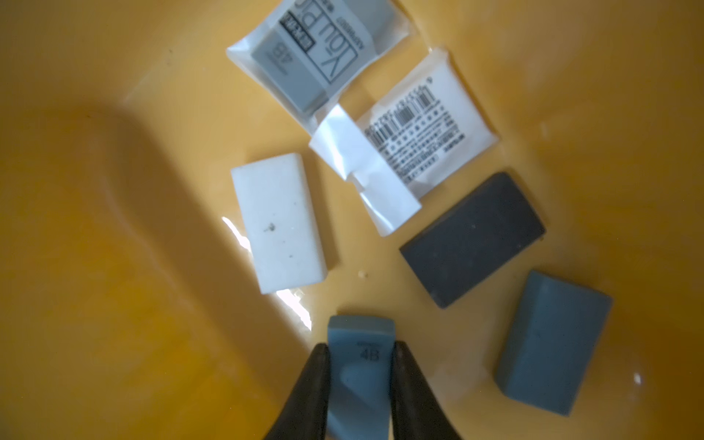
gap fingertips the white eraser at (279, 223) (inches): 2.2
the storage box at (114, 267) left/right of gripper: left
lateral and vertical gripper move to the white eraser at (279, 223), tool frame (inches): left by 1.1 / up by 1.8
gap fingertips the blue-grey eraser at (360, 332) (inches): 0.6
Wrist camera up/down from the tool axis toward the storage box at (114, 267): up
